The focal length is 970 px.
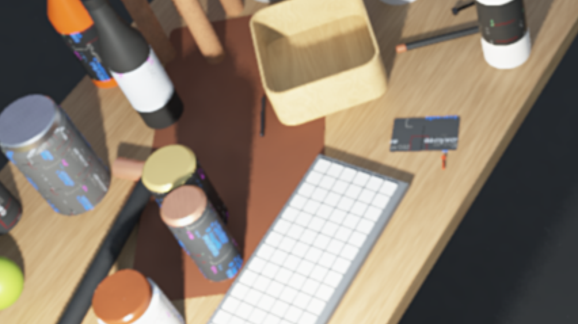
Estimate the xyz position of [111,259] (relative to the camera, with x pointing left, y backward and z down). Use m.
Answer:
(0.217, -1.205, 0.120)

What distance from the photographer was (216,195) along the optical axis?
1.18 meters

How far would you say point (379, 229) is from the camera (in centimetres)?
112.1

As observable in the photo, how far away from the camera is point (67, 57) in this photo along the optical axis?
2.81m

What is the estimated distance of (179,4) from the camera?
4.262 feet

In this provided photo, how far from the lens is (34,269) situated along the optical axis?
49.45 inches

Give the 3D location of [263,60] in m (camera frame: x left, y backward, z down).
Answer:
(0.034, -1.317, -0.138)

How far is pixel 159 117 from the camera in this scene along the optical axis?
1320 millimetres

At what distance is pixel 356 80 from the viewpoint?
1.23 metres

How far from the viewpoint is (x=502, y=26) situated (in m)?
1.17

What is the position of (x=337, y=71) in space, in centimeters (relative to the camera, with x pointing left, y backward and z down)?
(-6.5, -130.5, -12.3)

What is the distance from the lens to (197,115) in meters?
1.33
